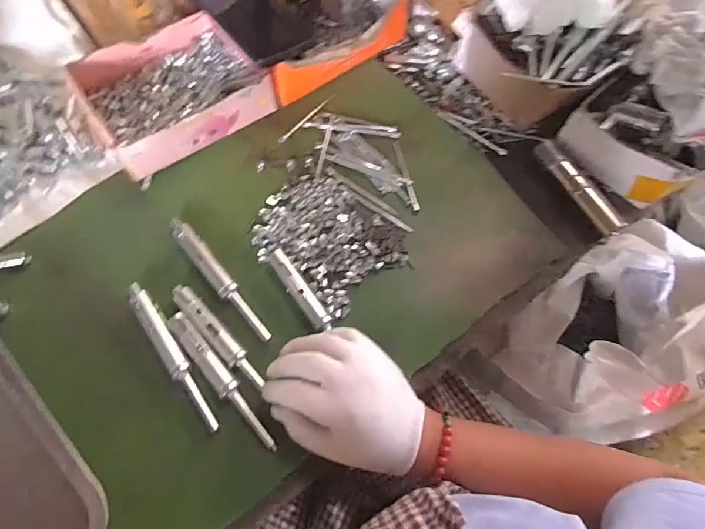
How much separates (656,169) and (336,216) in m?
0.320

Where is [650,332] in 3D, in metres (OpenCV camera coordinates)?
(0.430, 0.098, 0.630)

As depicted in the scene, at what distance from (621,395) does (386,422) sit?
431mm

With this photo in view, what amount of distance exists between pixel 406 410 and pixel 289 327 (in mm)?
130

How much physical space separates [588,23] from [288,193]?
359mm

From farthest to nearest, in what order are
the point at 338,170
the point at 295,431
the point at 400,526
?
the point at 338,170 > the point at 295,431 > the point at 400,526

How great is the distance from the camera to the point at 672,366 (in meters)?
0.596

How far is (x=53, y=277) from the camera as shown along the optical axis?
0.423 meters

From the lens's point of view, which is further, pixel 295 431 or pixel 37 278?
pixel 37 278

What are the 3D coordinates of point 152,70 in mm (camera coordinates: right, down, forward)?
(-229, -222, 500)

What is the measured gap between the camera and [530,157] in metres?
0.491

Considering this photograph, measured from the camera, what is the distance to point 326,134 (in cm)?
48.2

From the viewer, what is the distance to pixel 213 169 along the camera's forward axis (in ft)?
1.546

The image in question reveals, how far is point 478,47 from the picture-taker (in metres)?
0.488

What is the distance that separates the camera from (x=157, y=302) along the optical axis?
400mm

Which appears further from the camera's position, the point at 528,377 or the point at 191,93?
the point at 528,377

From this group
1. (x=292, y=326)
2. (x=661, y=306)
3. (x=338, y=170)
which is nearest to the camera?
(x=292, y=326)

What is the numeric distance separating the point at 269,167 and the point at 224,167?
1.95 inches

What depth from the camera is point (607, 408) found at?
1.795ft

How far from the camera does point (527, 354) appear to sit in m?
0.575

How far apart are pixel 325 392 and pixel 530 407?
36.9cm

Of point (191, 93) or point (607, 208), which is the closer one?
point (607, 208)

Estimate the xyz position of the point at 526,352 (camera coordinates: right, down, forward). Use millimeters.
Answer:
(230, 116, 577)
